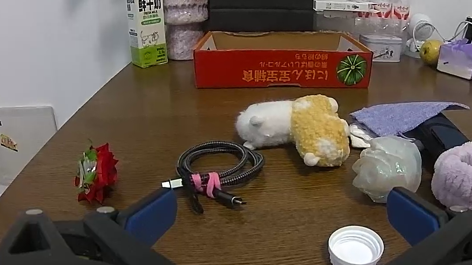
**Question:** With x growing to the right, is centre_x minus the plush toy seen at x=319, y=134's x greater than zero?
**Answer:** no

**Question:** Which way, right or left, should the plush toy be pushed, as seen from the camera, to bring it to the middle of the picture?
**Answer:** left

